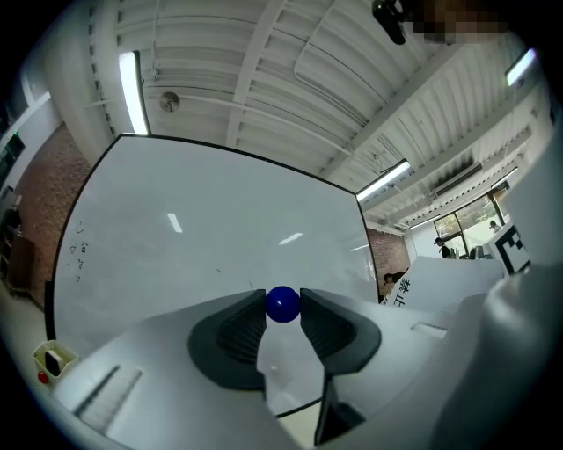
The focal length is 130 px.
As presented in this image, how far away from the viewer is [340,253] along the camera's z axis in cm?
47.0

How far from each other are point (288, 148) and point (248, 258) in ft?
5.817

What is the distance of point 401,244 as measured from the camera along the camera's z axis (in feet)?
13.278

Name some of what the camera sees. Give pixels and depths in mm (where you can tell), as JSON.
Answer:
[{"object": "printed sheet", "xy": [456, 282]}, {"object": "small blue ball magnet", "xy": [282, 304], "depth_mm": 91}]

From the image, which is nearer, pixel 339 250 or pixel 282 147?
pixel 339 250

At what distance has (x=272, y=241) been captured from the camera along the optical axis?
369 millimetres

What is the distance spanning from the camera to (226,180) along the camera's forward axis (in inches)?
14.74

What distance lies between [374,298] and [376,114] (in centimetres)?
191.8

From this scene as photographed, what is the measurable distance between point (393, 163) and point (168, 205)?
2.833 m

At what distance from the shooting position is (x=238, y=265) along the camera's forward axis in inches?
12.05

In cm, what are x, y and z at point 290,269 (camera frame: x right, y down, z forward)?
(2.6, 12.8, 36.1)

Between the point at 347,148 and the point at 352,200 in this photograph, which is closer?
the point at 352,200

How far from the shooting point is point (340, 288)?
1.350 ft

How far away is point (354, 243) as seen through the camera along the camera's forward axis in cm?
52.6

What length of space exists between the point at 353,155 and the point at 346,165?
212mm

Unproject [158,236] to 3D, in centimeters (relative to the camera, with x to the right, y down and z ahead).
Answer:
(-28.5, 3.0, 24.3)

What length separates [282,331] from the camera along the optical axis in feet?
0.936

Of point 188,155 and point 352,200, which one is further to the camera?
point 352,200
